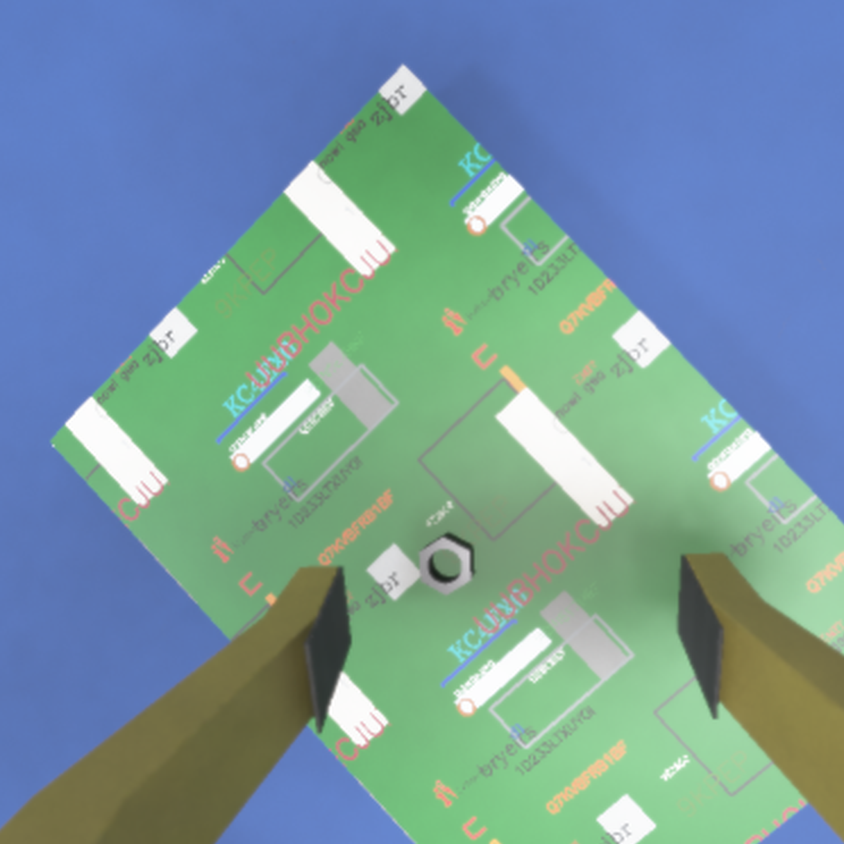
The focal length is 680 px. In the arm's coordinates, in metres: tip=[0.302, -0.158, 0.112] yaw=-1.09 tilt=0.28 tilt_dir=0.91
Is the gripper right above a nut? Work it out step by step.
Nut: pixel (441, 579)
Going straight down, the gripper lands at: (519, 580)
Error right in the image ≈ -0.020 m
Error up in the image ≈ 0.001 m
Image right, in the arm's axes = (cos(yaw), sin(yaw)) = (cos(-1.09), sin(-1.09)) = (0.462, -0.887)
Image up, in the arm's axes = (-sin(yaw), cos(yaw)) = (0.887, 0.462)
Move = error right * image right + error up * image up = -0.020 * (0.462, -0.887) + 0.001 * (0.887, 0.462) = (-0.008, 0.018) m
Target = tip + move = (0.302, -0.158) + (-0.008, 0.018) = (0.294, -0.140) m
Distance to move = sqrt((-0.008)^2 + 0.018^2) = 0.01970 m
Lined up (within 0.02 m)? 0.01970 < 0.02, so yes
